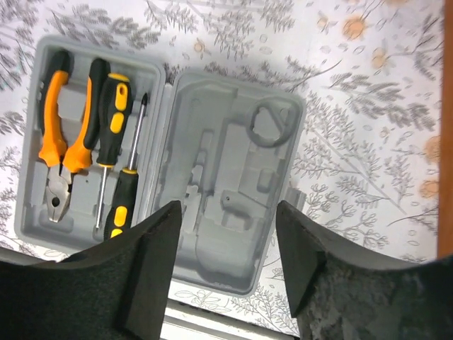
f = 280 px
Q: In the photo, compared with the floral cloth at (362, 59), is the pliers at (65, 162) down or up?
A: down
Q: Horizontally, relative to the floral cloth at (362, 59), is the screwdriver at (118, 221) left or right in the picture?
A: left
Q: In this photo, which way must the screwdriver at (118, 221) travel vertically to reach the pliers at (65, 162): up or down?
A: up
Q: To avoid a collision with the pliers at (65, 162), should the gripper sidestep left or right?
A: right
